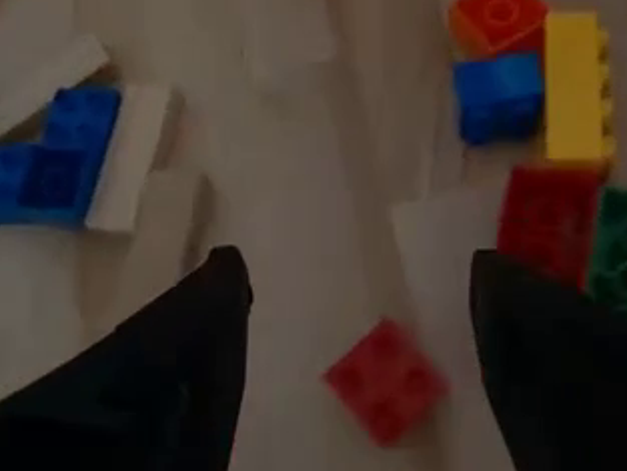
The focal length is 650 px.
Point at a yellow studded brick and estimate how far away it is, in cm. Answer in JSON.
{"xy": [577, 139], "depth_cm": 23.4}
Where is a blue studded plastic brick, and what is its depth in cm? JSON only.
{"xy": [501, 83], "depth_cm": 24.9}
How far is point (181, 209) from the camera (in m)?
0.28
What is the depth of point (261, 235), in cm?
27.9
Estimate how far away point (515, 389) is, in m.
0.09
